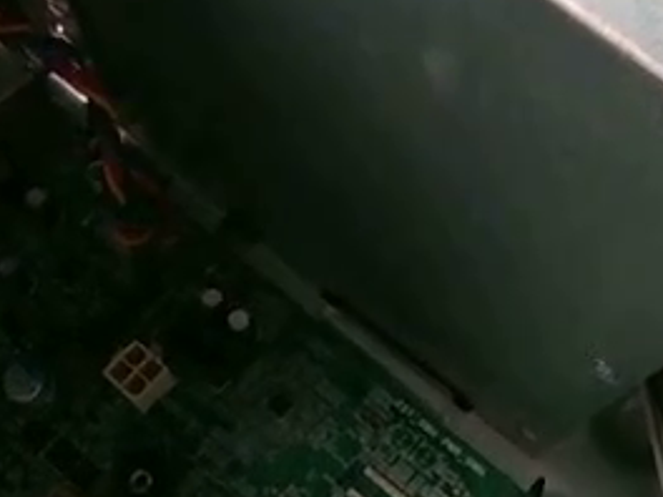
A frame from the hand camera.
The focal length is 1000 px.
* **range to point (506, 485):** 22 cm
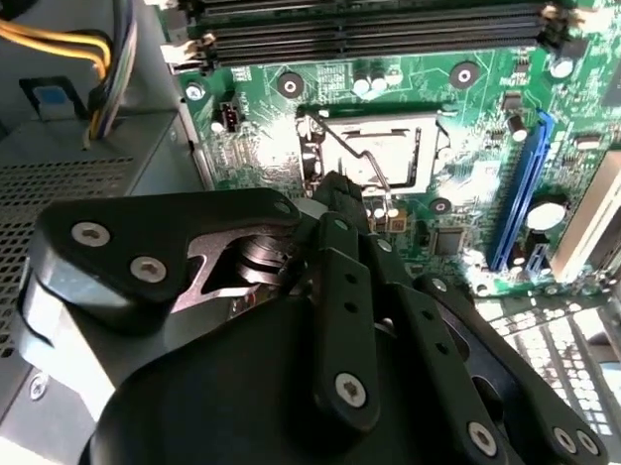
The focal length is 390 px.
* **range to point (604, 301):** 26 cm
